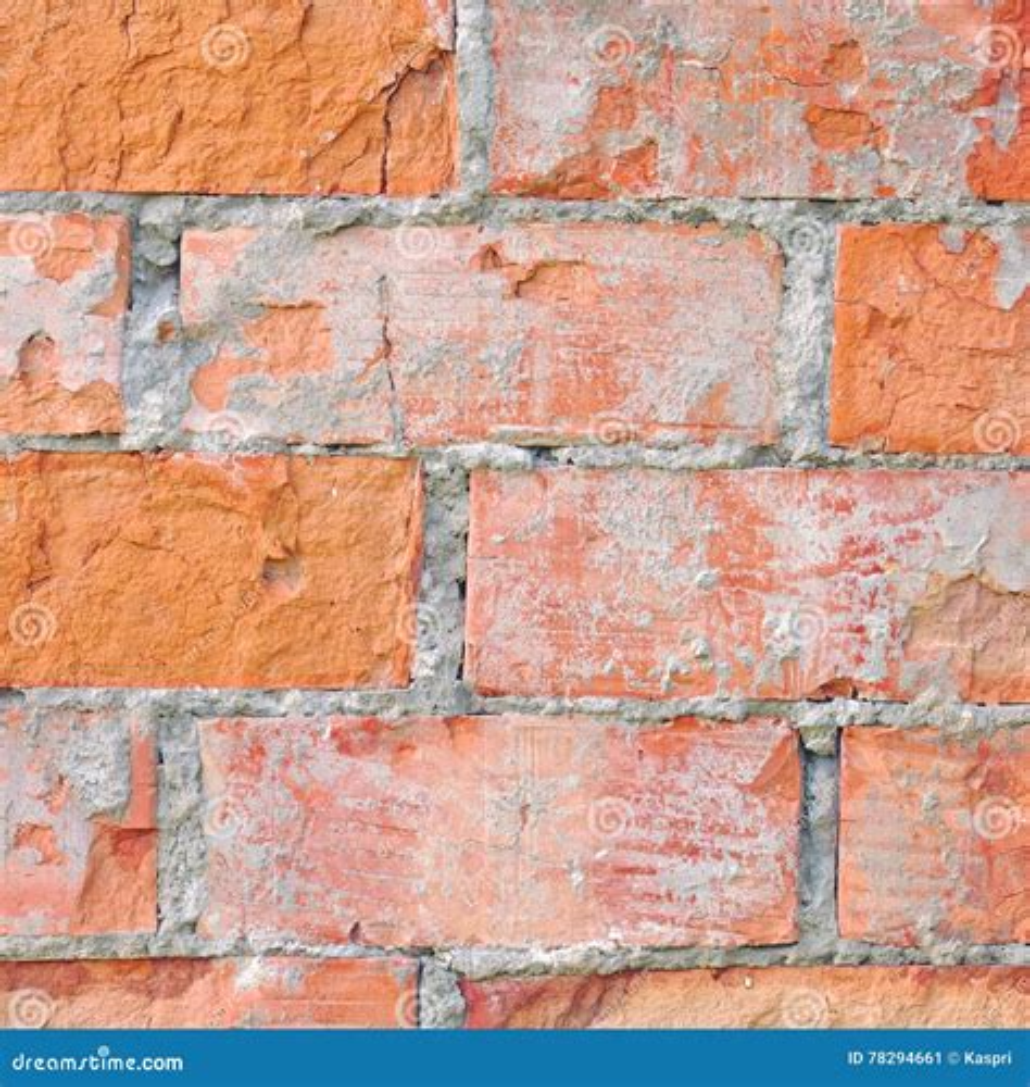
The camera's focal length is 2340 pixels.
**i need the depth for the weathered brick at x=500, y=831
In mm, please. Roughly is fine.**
Roughly 977 millimeters.

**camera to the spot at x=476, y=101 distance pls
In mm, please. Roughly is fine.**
Depth: 961 millimeters.

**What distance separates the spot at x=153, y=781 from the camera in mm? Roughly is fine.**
It's about 969 millimeters away.

